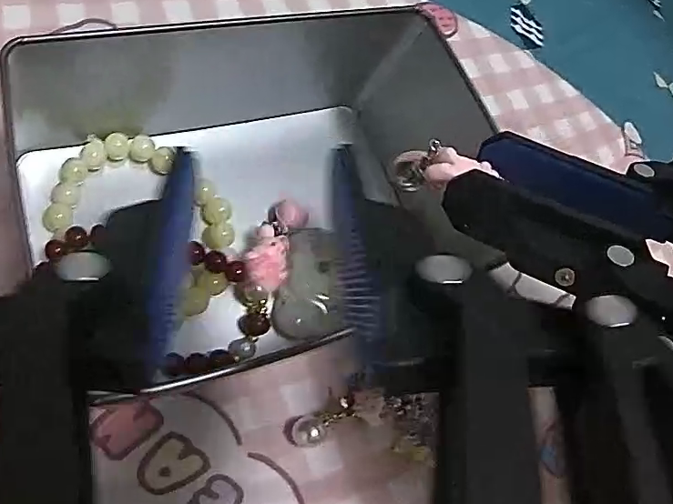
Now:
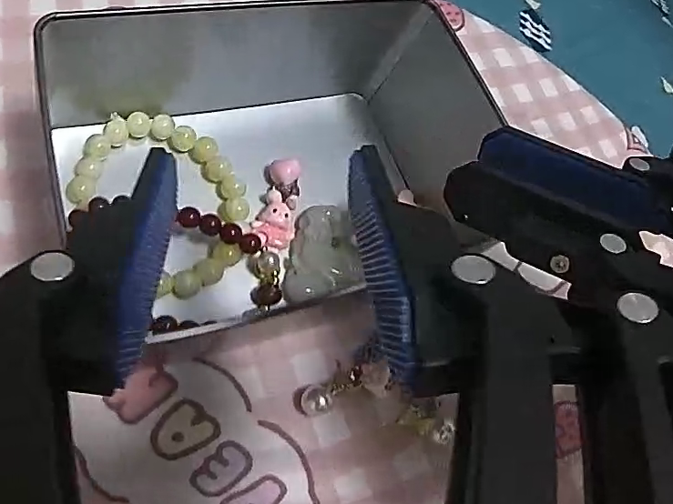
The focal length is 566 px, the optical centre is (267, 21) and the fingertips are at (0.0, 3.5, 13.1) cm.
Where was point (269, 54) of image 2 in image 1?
[254, 70]
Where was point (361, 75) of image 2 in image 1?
[351, 88]
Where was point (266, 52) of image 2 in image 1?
[251, 68]
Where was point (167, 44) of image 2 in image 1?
[145, 63]
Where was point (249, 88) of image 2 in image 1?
[233, 105]
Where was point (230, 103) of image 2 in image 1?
[214, 120]
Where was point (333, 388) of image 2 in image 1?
[325, 418]
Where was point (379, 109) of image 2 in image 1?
[370, 121]
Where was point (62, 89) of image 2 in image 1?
[33, 113]
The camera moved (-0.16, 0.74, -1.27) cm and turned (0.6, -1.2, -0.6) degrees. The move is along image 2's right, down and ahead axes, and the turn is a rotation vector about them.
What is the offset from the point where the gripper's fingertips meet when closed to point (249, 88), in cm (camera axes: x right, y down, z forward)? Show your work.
In image 1: (233, 105)
Lens distortion: small
Without the rotation = (233, 105) rotated by (-0.6, 1.2, 0.6) degrees = (244, 111)
Parallax in y = 111 - 88 = 23 px
Pixels from centre = 111 - 21 = 90 px
Depth = (focal length · move down - pixels from centre · move ahead) / parallax = (566 · 0.74 - 90 · (-1.27)) / 23 = (418.84 - (-114.3)) / 23 = 533.14 / 23 = 23.2 cm
Right of the camera = (x - centre x) · depth / focal length = (249 - 267) · 23.2 / 566 = -0.7 cm
Down from the camera = (y - centre y) · depth / focal length = (88 - 21) · 23.2 / 566 = 2.7 cm
Offset = (right, down, depth) - fingertips = (-0.7, 2.7, 23.2) - (0.0, 3.5, 13.1) = (-0.7, -0.8, 10.1) cm
Between the fingers? no
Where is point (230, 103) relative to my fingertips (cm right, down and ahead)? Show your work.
In image 1: (214, 120)
Lens distortion: too large to triangulate
Depth ≈ 22.9 cm
Right of the camera = (x - centre x) · depth / focal length = (230 - 267) · 22.9 / 566 = -1.5 cm
Down from the camera = (y - centre y) · depth / focal length = (103 - 21) · 22.9 / 566 = 3.3 cm
Offset = (right, down, depth) - fingertips = (-1.5, 3.3, 22.9) - (0.0, 3.5, 13.1) = (-1.5, -0.2, 9.8) cm
Between the fingers? no
